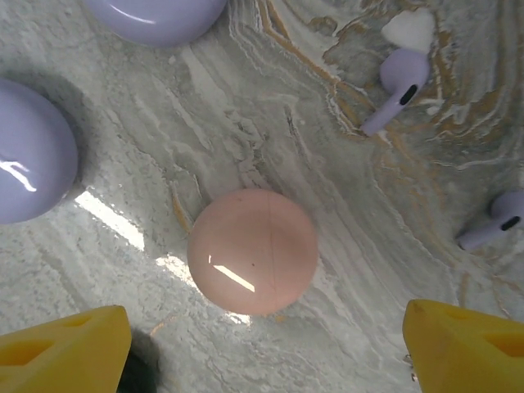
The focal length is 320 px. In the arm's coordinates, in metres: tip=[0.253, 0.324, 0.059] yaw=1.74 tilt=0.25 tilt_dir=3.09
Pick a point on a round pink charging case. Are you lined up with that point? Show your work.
Round pink charging case: at (252, 251)
Going straight down, the gripper lands at: (262, 285)
Error right in the picture ≈ -0.004 m
Error up in the picture ≈ 0.013 m
Picture right, in the arm's axes = (cos(yaw), sin(yaw)) = (cos(1.74), sin(1.74)) = (-0.168, 0.986)
Picture up, in the arm's axes = (-sin(yaw), cos(yaw)) = (-0.986, -0.168)
Move = error right × picture right + error up × picture up = -0.004 × (-0.168, 0.986) + 0.013 × (-0.986, -0.168) = (-0.012, -0.006) m
Target = tip + move = (0.253, 0.324) + (-0.012, -0.006) = (0.241, 0.318) m
Distance to move = √((-0.012)² + (-0.006)²) = 0.013 m
Lined up (within 0.02 m)? 0.013 < 0.02, so yes
